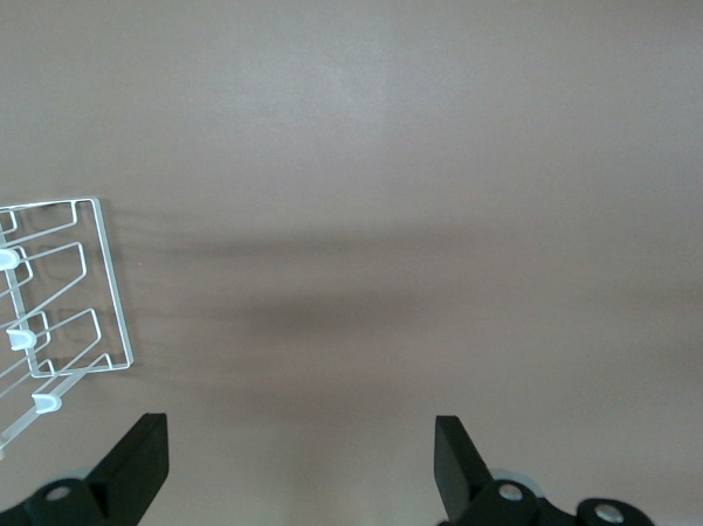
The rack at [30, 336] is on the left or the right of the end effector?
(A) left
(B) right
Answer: (A) left
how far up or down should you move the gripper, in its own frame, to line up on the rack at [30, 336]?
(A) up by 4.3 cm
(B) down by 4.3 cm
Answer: (B) down by 4.3 cm
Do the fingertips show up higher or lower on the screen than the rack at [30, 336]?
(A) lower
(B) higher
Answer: (A) lower
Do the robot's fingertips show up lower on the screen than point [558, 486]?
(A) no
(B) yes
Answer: (A) no
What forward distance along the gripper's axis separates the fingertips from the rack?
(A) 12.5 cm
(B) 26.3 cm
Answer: (B) 26.3 cm
